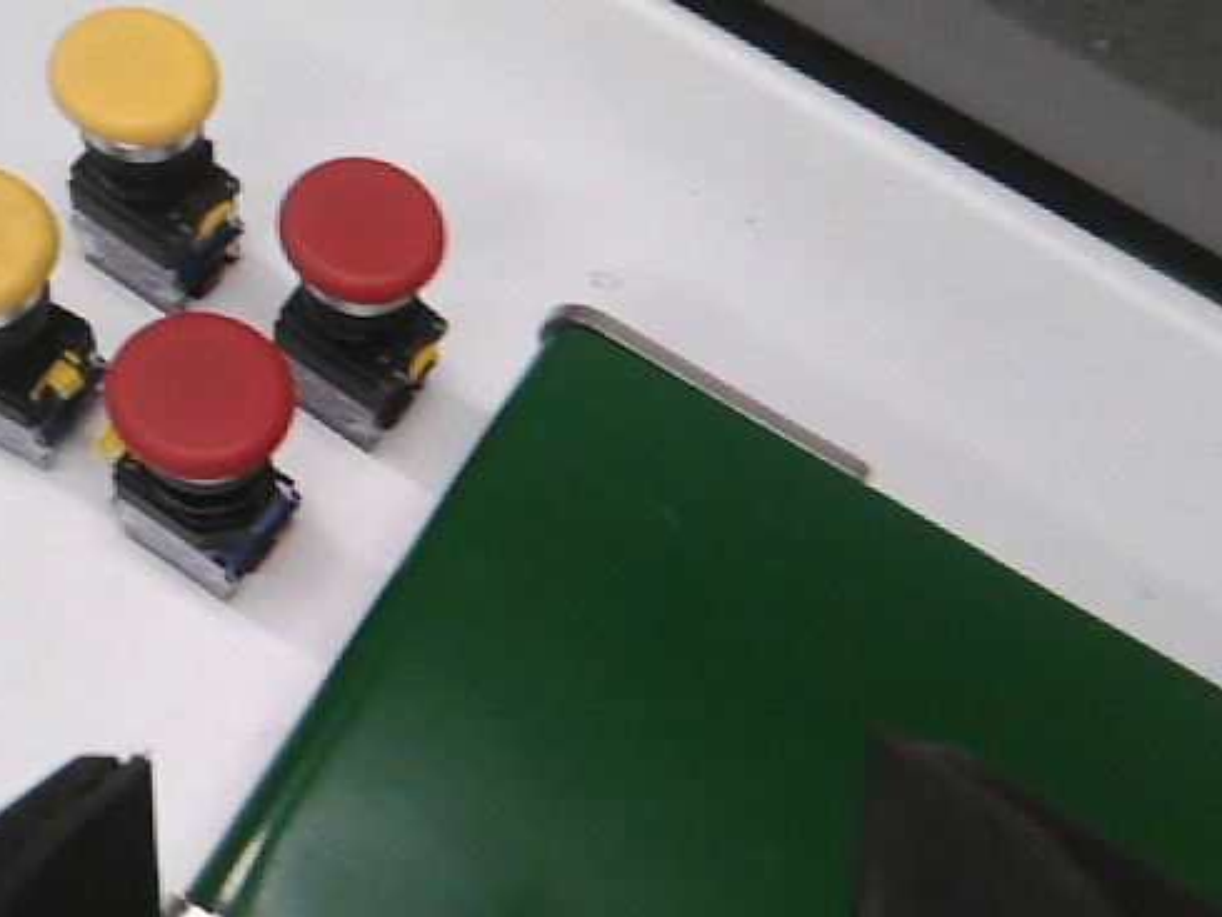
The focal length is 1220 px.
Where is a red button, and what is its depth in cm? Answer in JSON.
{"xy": [363, 226], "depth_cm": 27.6}
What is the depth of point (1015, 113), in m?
0.402
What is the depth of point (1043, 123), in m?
0.399
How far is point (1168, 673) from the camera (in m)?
0.270
